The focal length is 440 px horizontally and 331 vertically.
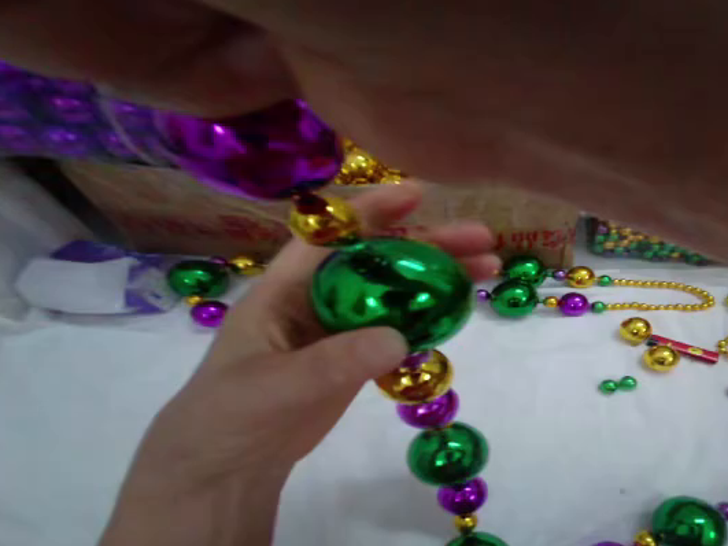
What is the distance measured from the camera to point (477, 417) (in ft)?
1.359

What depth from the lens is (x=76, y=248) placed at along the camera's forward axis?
670 millimetres

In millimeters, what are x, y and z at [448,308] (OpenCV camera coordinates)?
(29, 17, 160)

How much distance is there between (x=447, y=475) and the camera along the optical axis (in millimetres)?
282

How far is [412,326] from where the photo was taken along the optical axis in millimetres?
159

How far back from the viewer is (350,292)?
156 millimetres

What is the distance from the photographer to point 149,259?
24.75 inches

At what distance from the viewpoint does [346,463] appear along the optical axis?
389mm

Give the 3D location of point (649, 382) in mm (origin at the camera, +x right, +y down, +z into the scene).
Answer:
(284, 148, 380)

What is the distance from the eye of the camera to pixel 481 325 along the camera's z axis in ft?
1.646

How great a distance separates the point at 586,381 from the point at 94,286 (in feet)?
1.732

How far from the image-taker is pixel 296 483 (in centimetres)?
39.0

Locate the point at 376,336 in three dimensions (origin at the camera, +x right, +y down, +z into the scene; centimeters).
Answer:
(0.3, 2.4, 13.2)
